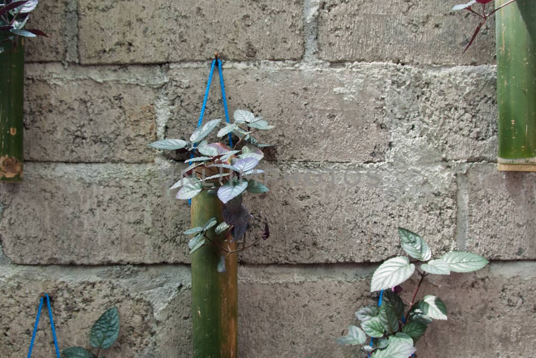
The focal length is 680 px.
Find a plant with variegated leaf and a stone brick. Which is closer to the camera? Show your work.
Plant with variegated leaf: pixel (221, 174), depth ≈ 111.5 cm
Stone brick: pixel (189, 14), depth ≈ 123.5 cm
Comparison: 111.5 < 123.5
Closer: plant with variegated leaf
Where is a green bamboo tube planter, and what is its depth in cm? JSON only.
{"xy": [3, 84], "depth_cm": 116.5}
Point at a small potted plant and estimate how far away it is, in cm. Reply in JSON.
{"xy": [217, 246], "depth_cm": 114.1}
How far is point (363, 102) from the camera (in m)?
1.249
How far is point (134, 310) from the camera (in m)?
1.238
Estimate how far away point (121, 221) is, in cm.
123.4
